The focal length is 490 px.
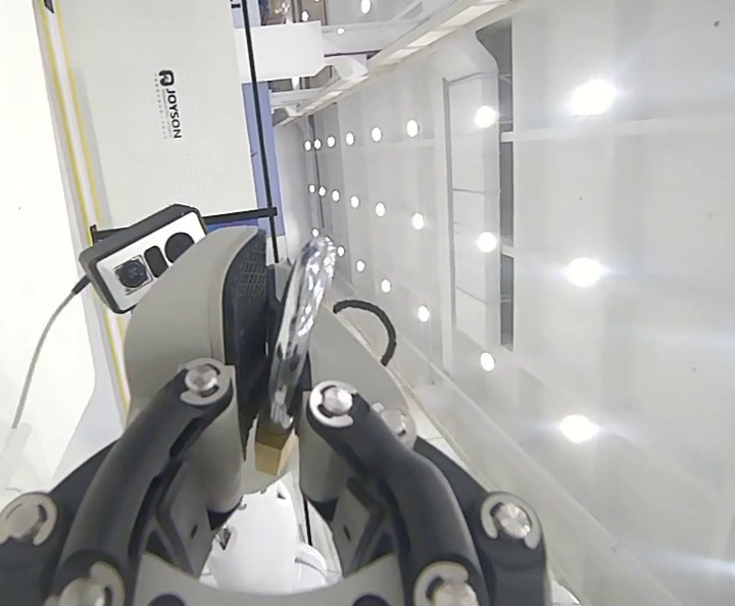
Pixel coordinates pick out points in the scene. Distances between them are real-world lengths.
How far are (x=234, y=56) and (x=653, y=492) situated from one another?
7.936 meters

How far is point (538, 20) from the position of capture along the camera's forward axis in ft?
25.613

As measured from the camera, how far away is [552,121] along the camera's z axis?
26.377 ft

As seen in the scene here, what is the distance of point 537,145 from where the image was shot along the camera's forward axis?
841.3cm

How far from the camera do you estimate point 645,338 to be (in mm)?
7305

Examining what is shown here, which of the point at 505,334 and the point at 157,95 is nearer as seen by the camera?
the point at 157,95

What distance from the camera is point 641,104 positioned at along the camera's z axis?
6.667 meters

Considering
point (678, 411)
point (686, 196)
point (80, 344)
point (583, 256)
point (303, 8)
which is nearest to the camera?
point (80, 344)

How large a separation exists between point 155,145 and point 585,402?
774.7 centimetres

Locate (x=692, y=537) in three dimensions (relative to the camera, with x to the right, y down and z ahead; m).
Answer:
(4.280, 3.098, 7.114)

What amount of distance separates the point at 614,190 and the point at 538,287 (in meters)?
2.093

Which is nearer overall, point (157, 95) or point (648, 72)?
point (157, 95)

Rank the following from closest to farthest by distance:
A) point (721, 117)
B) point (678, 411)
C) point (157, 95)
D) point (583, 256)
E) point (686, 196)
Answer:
point (157, 95), point (721, 117), point (686, 196), point (678, 411), point (583, 256)

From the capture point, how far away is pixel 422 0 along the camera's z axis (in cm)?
869.4

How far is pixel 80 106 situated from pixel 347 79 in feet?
25.556

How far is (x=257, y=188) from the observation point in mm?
3007

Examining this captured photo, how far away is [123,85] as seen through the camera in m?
2.517

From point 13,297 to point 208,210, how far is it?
267.3 centimetres

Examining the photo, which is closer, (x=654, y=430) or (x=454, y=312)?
(x=654, y=430)

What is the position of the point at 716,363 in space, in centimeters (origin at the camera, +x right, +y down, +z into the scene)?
(415.7, 72.5, 649.8)

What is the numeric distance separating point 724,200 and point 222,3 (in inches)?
233.93

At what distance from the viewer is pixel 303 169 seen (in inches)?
405.97

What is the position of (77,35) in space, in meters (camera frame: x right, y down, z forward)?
(-1.584, -1.487, 2.370)
